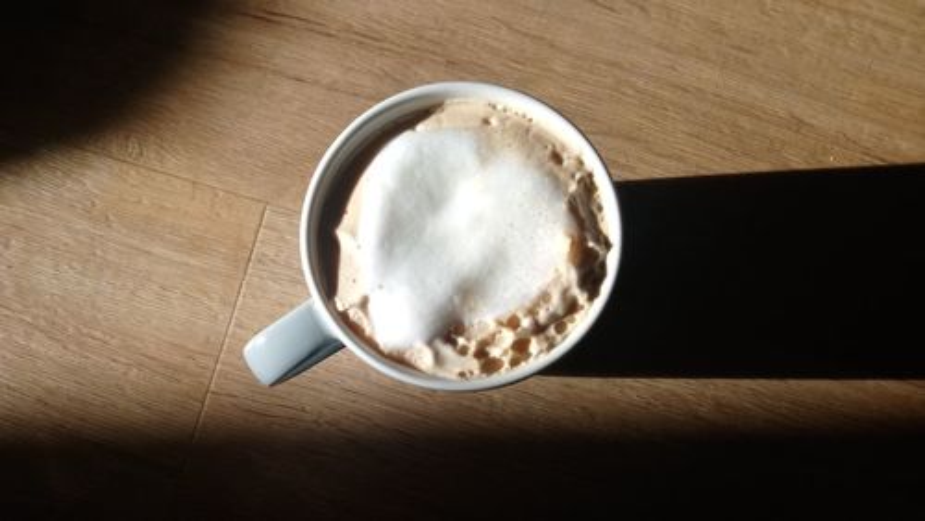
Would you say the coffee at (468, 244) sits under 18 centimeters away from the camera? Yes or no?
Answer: No.
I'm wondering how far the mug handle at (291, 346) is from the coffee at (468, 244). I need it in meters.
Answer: I'd say 0.06 meters.
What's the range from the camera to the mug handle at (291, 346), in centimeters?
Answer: Somewhere near 41 centimeters.
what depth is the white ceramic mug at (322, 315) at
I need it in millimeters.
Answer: Roughly 400 millimeters.
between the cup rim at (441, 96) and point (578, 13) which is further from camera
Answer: point (578, 13)
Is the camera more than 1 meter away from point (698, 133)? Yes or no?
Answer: No.
